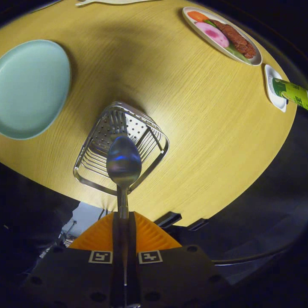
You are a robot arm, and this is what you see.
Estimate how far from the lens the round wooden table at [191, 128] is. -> approx. 23.7 centimetres
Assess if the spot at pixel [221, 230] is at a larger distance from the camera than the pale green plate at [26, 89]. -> yes
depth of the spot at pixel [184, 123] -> approx. 23.0 centimetres
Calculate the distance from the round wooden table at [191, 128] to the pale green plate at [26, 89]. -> approx. 32.5 centimetres
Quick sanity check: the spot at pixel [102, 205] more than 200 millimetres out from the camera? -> yes
